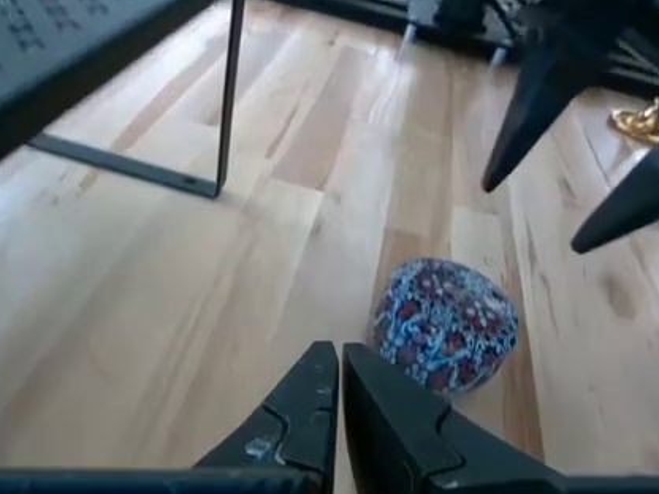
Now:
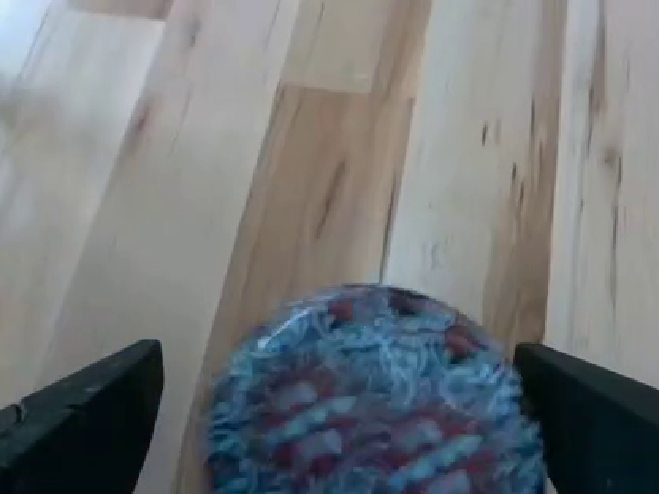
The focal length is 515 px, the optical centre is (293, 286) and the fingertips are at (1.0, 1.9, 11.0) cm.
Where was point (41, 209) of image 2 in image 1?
[269, 254]
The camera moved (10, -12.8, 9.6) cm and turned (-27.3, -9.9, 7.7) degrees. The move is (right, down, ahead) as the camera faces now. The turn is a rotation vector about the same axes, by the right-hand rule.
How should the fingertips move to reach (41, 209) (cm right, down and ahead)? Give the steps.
Same point in image 1: (269, 254)
Lens distortion: small
Without the rotation = (269, 254) rotated by (27.3, 9.9, -7.7) degrees = (340, -25)
Shift in x = 340 - 41 = 299 px
Pixels from centre = 340 - 293 = 47 px
Depth = (focal length * move right - pixels from centre * move ahead) / shift = (515 * 10 - 47 * 9.6) / 299 = (5150 - 451.2) / 299 = 4698.8 / 299 = 15.7 cm
Right of the camera = (x - centre x) * depth / focal length = (41 - 293) * 15.7 / 515 = -7.7 cm
Down from the camera = (y - centre y) * depth / focal length = (209 - 286) * 15.7 / 515 = -2.3 cm
From the fingertips = (right, down, depth) - fingertips = (-7.7, -2.3, 15.7) - (1.0, 1.9, 11.0) = (-8.7, -4.2, 4.7) cm
Would the fingertips close on that exact spot? no
